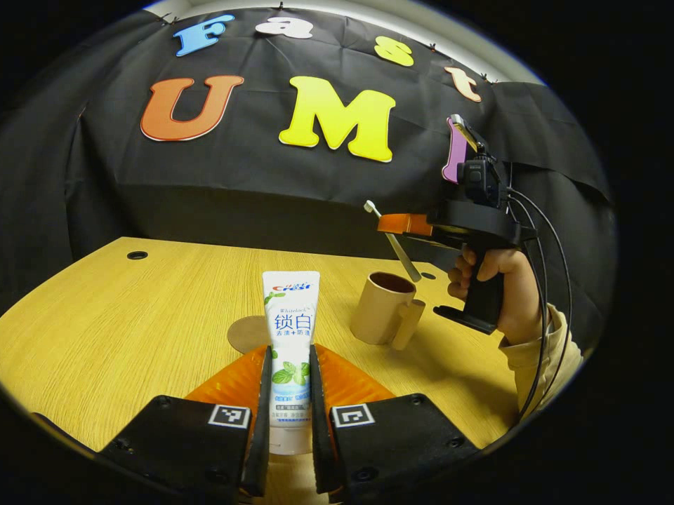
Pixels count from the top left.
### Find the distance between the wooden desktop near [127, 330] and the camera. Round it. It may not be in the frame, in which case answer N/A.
Around 16 centimetres.

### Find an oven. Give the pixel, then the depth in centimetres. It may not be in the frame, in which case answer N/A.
N/A

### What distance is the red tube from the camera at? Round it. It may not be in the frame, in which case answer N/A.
N/A

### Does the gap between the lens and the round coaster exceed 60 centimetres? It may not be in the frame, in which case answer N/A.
No.

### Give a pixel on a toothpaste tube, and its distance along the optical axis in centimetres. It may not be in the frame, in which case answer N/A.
[291, 330], 13 centimetres

